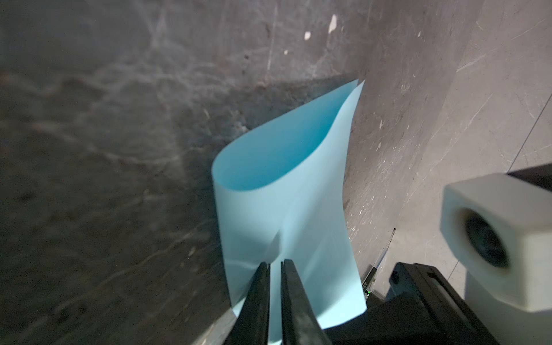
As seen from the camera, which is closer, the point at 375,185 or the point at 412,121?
the point at 375,185

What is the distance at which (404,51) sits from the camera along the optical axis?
145 millimetres

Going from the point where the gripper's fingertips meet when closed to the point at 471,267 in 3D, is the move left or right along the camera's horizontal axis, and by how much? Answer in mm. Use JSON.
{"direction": "right", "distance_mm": 76}

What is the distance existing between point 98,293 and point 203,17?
63 millimetres

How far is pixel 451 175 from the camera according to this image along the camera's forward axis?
1.870 feet

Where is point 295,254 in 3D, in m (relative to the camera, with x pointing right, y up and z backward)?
(0.011, -0.048, -0.110)

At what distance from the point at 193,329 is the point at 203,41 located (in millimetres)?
91

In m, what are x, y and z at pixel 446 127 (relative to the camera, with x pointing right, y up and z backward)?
(0.492, 0.097, -0.555)

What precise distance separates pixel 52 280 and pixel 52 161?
0.91 inches

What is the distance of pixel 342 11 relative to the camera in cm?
7.6

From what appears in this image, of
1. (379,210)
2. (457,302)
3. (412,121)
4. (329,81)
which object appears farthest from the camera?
(379,210)

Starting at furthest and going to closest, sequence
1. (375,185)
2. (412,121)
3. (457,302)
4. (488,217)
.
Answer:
(412,121) → (375,185) → (457,302) → (488,217)

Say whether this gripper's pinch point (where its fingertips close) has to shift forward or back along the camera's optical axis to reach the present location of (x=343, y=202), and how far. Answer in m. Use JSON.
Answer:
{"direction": "forward", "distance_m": 0.060}

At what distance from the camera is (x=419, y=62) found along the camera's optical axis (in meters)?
0.186

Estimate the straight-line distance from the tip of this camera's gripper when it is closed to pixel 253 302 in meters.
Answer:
0.026

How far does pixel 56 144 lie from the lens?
3.2cm

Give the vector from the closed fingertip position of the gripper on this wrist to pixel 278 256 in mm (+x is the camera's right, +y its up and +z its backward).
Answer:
(2, 7, -4)

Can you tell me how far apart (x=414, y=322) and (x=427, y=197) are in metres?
0.669

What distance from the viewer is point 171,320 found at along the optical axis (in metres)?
0.063

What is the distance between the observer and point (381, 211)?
0.325 metres

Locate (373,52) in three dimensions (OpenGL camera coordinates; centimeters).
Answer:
(5.5, 5.8, -10.8)

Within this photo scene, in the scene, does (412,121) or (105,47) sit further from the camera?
(412,121)

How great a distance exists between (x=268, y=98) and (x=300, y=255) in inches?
3.53

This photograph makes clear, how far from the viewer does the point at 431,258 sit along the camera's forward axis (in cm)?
63.4

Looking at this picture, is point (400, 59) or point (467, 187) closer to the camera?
point (467, 187)

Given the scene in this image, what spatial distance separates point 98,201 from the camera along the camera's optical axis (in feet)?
0.129

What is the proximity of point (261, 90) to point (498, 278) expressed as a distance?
96 millimetres
